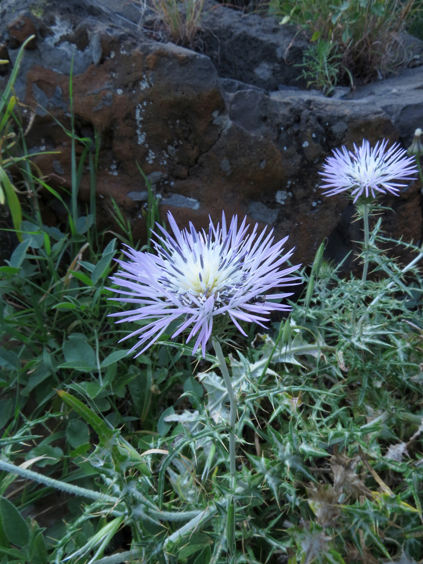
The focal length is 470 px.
Would a 2.6 cm slot accommodate the broad green leaf at (79,353) widthwise?
yes
Between the broad green leaf at (79,353) and the flower stem at (230,403), which is further from where the shot was taken?
The broad green leaf is deeper.
Distance from the broad green leaf at (79,353) to the flower stem at (230,403)?
Somewhere around 9.0 cm.
